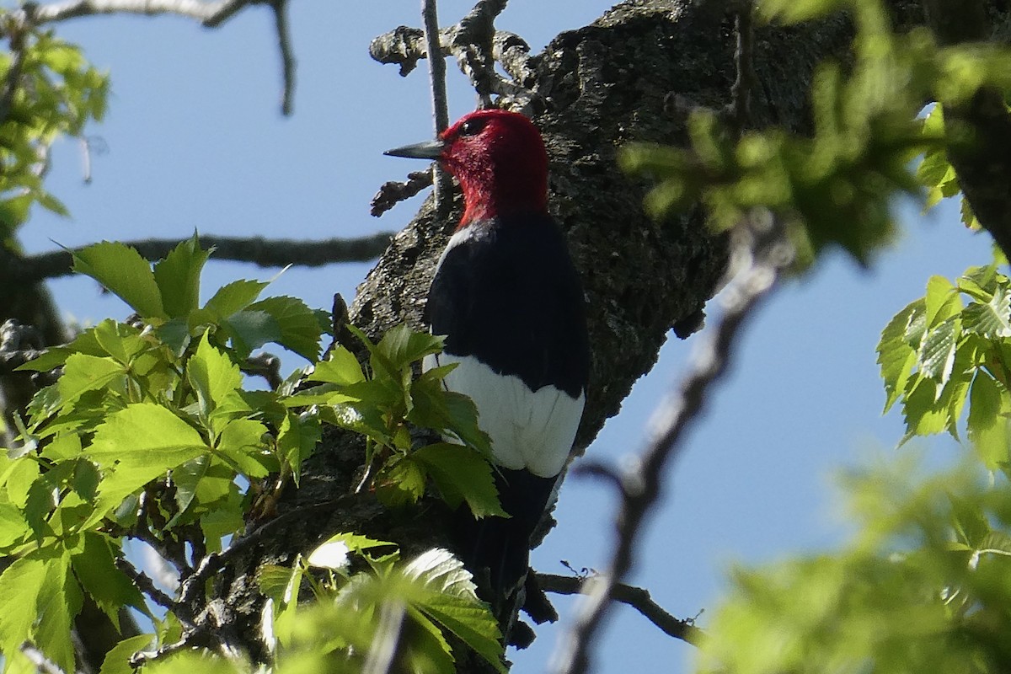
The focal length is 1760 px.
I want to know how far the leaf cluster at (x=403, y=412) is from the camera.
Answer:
around 613 millimetres
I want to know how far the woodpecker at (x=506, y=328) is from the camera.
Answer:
around 830 millimetres
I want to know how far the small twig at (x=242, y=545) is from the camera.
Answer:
around 623 millimetres
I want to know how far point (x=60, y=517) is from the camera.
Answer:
around 603 millimetres
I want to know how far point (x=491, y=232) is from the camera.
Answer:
around 857 millimetres
